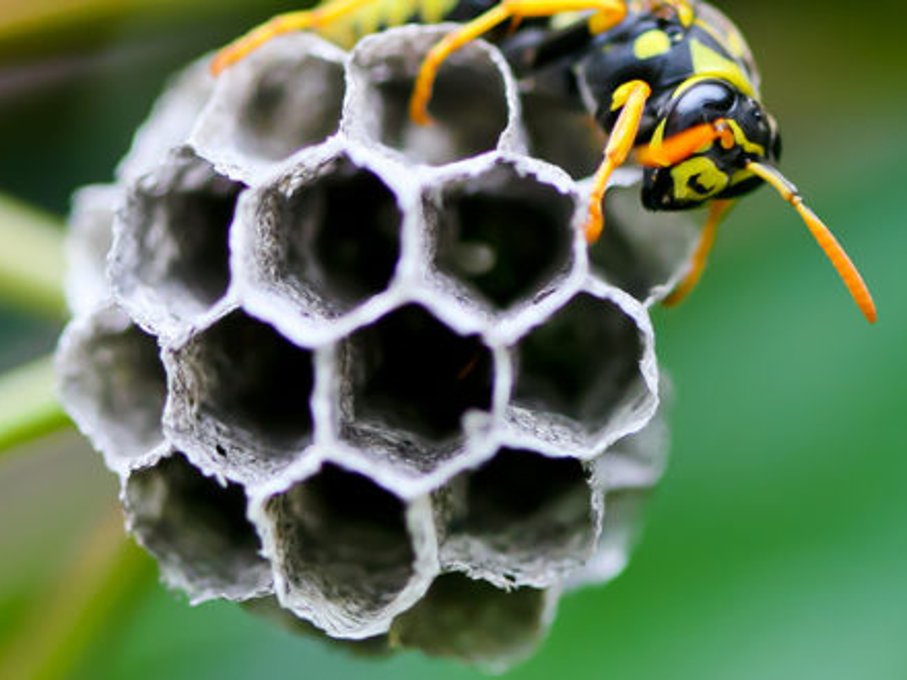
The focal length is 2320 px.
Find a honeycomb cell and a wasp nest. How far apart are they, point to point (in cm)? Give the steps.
Honeycomb cell: pixel (174, 244), depth ≈ 6.7 cm
Wasp nest: pixel (374, 343), depth ≈ 6.7 cm
Gap in the image plane ≈ 0.6 cm
Depth gap = 6.7 - 6.7 = 0.0 cm
Straight-line distance = sqrt(gap in the image plane^2 + depth gap^2) = sqrt(0.6^2 + 0.0^2) = 0.6 cm
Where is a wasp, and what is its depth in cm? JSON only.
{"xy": [584, 38], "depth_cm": 7.3}
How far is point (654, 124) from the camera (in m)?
0.07
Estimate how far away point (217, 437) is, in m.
0.06
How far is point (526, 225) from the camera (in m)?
0.07
